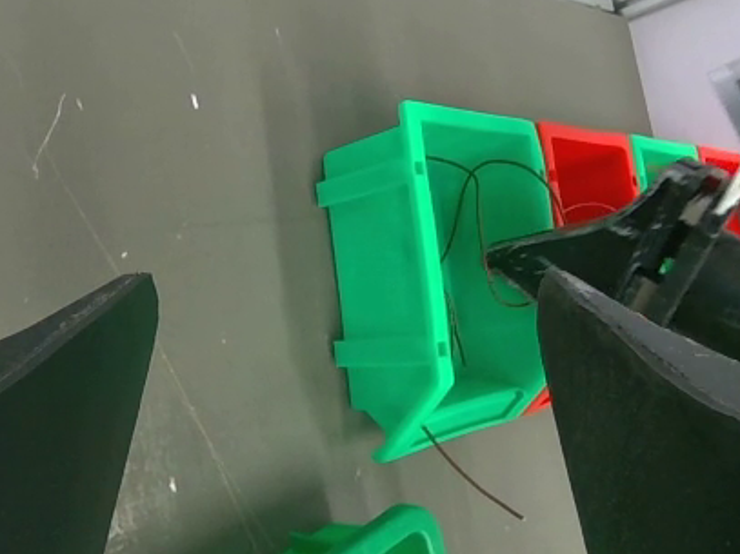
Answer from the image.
[request] Along the tool's pointing axis, how far past the tip is the green bin located at (382, 197)? Reply in plain English.
[reply] The green bin located at (382, 197): 159 mm.
[request] Left of the end effector or right of it, where's the green bin located at (382, 197)? Reply in plain English.
[reply] Pretty sure it's right.
